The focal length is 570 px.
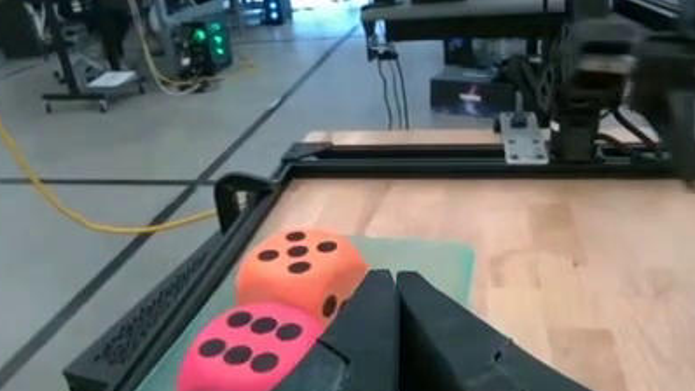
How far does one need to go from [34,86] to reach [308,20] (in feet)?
9.126

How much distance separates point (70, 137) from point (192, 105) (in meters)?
0.834

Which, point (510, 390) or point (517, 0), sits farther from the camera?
point (517, 0)

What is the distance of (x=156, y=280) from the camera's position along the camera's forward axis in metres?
2.067

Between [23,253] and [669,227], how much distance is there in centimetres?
242.6

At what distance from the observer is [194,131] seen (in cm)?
351.3

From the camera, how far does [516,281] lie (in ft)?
1.663

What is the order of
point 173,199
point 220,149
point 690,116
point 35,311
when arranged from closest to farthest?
point 690,116, point 35,311, point 173,199, point 220,149

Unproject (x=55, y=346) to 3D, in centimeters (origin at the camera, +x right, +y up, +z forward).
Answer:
(-92.4, -47.7, 176.6)

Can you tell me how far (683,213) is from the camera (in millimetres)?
584

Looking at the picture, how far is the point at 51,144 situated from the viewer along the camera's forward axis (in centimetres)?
352.7

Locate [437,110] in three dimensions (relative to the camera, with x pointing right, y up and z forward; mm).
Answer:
(551, 521, 3487)

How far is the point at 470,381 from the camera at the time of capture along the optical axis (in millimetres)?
65

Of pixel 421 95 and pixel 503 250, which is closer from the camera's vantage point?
pixel 503 250

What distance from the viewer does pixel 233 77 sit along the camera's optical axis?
460.5 cm

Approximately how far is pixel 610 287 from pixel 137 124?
369.4cm

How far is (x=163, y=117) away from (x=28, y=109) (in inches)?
51.07

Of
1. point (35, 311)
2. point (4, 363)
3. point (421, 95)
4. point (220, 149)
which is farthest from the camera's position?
point (421, 95)

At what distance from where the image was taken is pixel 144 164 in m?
3.103

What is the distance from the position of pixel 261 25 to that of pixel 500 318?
608.2 cm

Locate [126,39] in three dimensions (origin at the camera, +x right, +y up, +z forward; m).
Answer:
(-1.890, 1.336, 4.787)

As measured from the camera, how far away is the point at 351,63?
4.678m

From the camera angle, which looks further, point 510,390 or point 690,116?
point 690,116
